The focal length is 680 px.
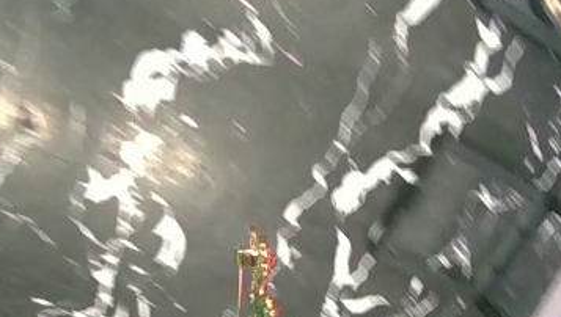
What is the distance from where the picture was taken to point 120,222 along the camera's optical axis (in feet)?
1.010

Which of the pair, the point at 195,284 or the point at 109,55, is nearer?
the point at 109,55

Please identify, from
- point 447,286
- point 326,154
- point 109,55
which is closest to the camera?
point 109,55

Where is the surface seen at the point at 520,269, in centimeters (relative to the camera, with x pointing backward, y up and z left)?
(-36.6, -6.1, -13.2)

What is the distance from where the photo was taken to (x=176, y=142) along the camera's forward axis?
302 mm

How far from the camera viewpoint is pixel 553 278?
375 millimetres

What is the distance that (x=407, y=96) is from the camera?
0.319m

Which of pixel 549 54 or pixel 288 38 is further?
pixel 549 54

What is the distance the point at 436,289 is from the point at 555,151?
3.69 inches

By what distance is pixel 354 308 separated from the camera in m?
0.352

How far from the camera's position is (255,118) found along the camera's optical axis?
30.6 centimetres

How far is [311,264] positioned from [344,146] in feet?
0.204

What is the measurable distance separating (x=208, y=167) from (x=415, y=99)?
0.101m

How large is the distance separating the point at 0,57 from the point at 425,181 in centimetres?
19.6

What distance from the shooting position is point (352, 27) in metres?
0.303

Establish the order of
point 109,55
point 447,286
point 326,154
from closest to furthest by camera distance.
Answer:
point 109,55 < point 326,154 < point 447,286

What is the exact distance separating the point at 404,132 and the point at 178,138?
10.6 centimetres

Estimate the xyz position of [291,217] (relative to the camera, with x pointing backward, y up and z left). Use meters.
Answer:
(-0.326, -0.029, -0.005)

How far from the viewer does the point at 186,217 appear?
31.4cm

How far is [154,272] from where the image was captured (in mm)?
320

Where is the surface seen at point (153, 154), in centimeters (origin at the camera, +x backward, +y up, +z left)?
(-30.1, 0.1, 5.5)

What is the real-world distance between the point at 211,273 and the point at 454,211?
0.413 ft
